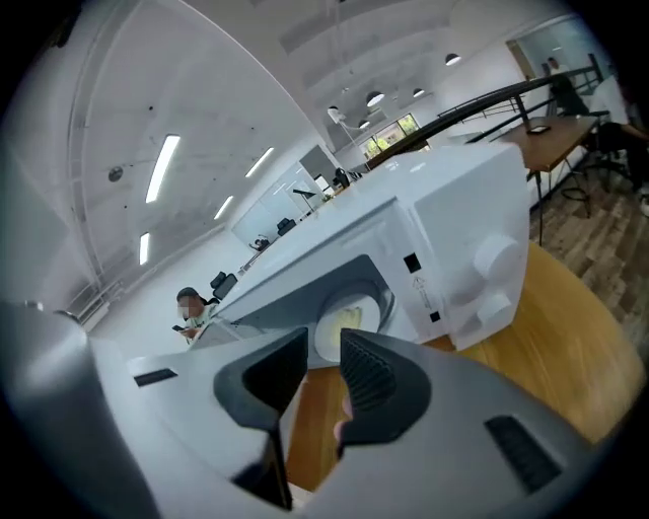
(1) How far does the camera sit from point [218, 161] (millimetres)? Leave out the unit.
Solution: 3043
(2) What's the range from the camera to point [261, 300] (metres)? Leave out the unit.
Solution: 0.202
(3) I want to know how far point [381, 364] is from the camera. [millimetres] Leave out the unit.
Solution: 62
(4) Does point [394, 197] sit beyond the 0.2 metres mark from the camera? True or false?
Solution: False.
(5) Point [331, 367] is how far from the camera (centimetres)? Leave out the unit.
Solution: 29.9
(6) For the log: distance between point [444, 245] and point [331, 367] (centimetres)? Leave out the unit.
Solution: 33.5
